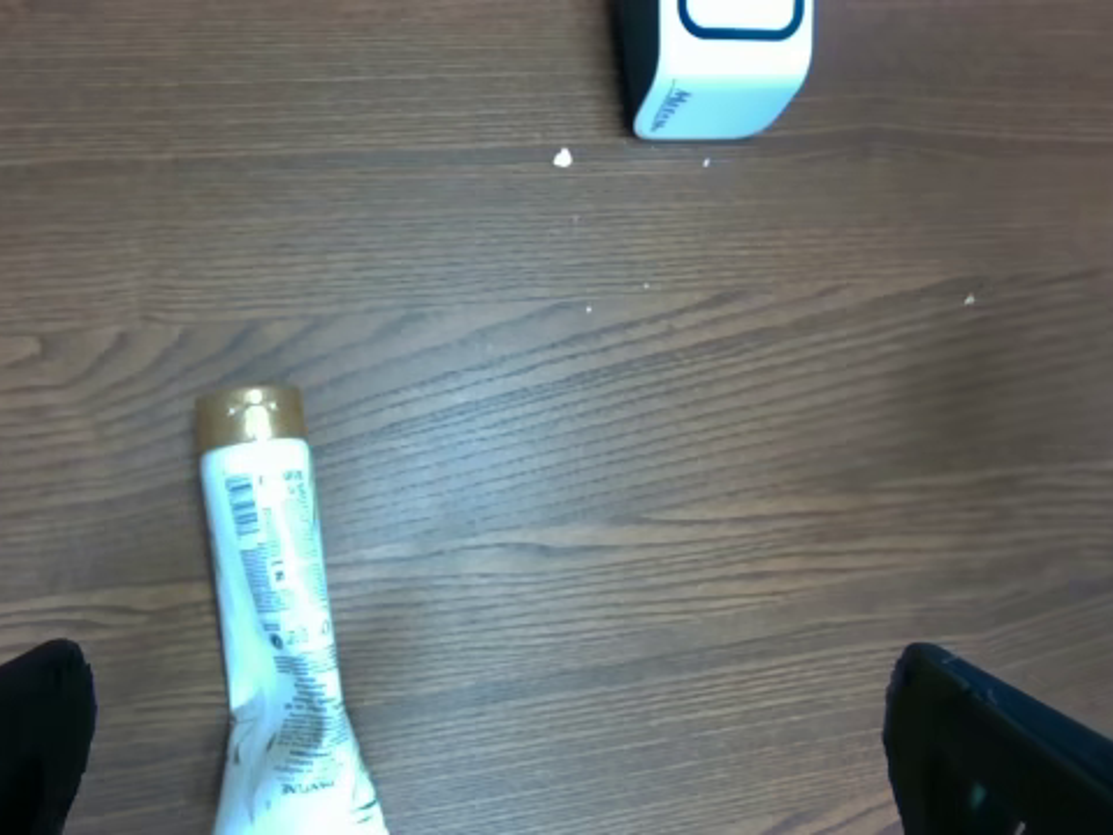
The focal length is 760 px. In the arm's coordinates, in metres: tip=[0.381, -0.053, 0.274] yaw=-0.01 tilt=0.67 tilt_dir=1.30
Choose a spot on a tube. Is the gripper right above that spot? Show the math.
Tube: at (297, 780)
Spot straight below the gripper: (358, 596)
Gap right in the picture ≈ -0.024 m
Gap up in the picture ≈ -0.072 m
Picture right, in the arm's axes = (cos(yaw), sin(yaw)) = (cos(-0.01), sin(-0.01)) = (1.000, -0.010)
Picture up, in the arm's axes = (-sin(yaw), cos(yaw)) = (0.010, 1.000)
Move = gap right × picture right + gap up × picture up = -0.024 × (1.000, -0.010) + (-0.072) × (0.010, 1.000) = (-0.025, -0.072) m
Goal = tip + move = (0.381, -0.053) + (-0.025, -0.072) = (0.356, -0.125) m
Length of the move = √((-0.025)² + (-0.072)²) = 0.076 m
Lined up (within 0.02 m)? 0.076 ≥ 0.02, so no
